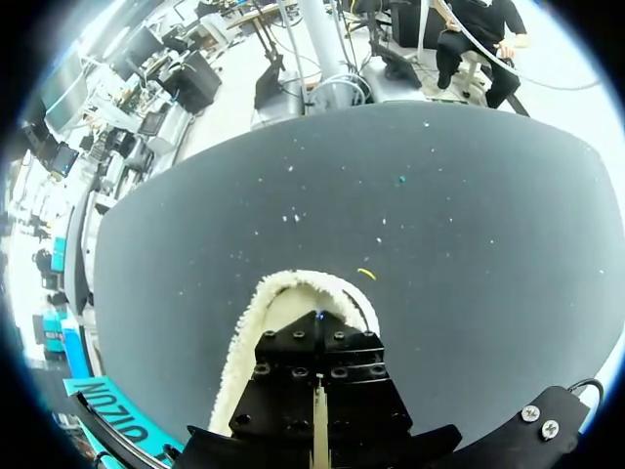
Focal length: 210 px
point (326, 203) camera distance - 149mm
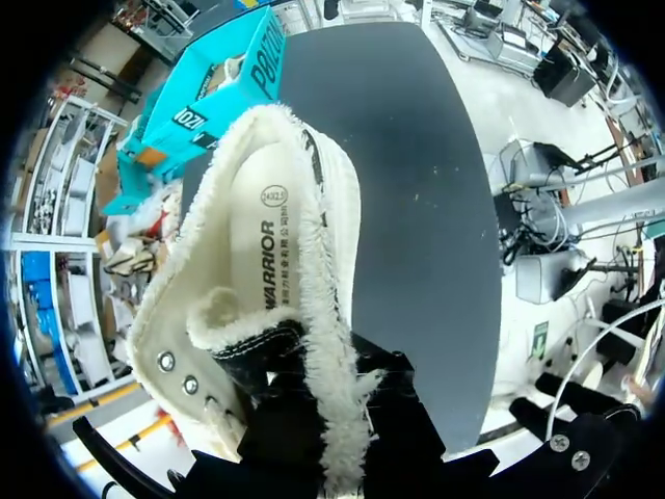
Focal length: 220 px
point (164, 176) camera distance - 1182mm
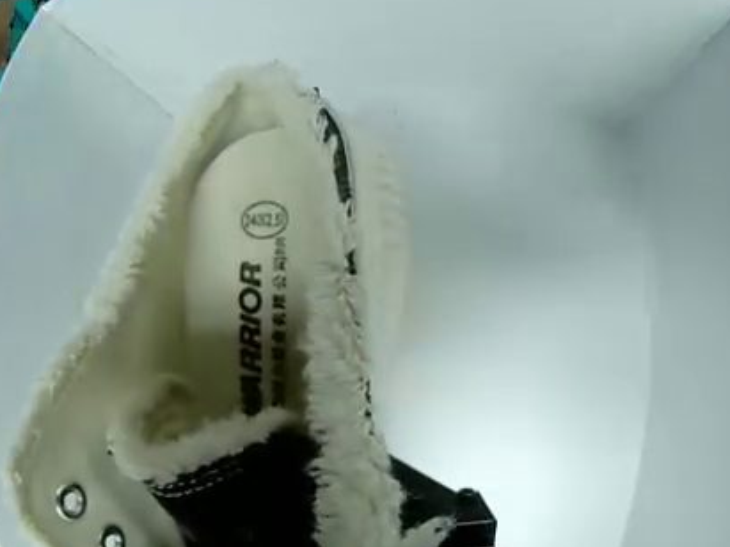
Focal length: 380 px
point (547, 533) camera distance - 161mm
